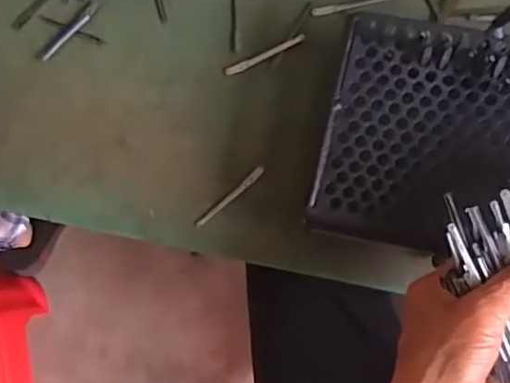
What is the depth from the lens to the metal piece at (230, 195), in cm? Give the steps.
Edges: (195, 227), (264, 167)
Actual span across the view ≈ 7.2 cm
Span in pixels = sqrt((264 - 195)^2 + (227 - 167)^2) = 91 px
Focal length ≈ 570 px
Depth = focal length * actual span / span in pixels = 570 * 7.2 / 91 = 45.1 cm
